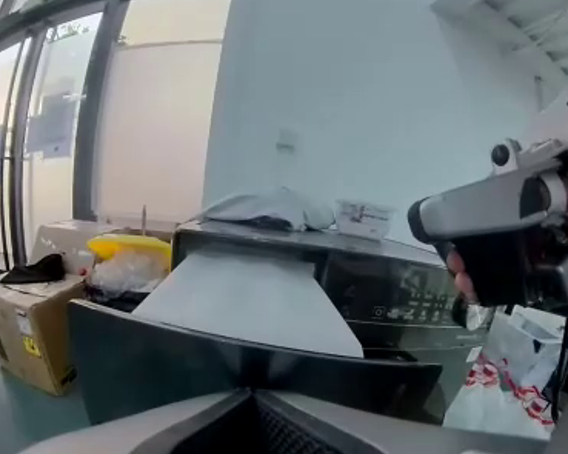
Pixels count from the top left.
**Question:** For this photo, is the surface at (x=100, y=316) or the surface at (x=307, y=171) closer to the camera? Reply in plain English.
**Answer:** The surface at (x=100, y=316) is closest.

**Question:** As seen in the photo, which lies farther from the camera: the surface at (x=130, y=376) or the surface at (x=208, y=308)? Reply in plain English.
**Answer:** Looks like the surface at (x=208, y=308).

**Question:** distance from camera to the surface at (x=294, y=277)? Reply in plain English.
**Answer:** 24.9 centimeters or so.

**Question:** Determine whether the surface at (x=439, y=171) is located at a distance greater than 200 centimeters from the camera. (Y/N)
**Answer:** N.

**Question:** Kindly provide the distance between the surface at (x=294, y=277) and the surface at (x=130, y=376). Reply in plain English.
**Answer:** I get 18.6 centimeters.

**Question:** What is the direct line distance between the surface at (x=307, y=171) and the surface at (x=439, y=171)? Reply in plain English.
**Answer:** Roughly 75.8 centimeters.

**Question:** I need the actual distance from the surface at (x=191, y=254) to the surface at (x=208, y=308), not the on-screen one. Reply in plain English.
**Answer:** I get 14.5 centimeters.

